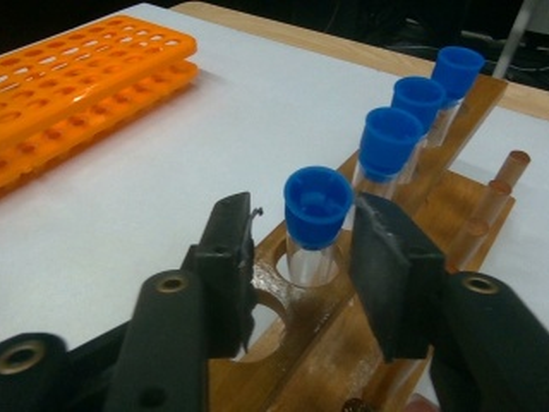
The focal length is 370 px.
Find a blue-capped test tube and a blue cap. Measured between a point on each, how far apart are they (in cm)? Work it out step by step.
Blue-capped test tube: pixel (458, 64), depth ≈ 14.2 cm
Blue cap: pixel (318, 189), depth ≈ 7.8 cm
Difference in the image plane ≈ 8.1 cm
Depth difference = 14.2 - 7.8 = 6.4 cm
Distance = √(difference in the image plane² + depth difference²) = √(8.1² + 6.4²) = 10.3 cm
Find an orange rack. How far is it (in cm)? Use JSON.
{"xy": [30, 105], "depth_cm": 28.1}
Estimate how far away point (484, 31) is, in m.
1.844
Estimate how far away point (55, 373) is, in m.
0.054
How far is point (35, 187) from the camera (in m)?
0.284
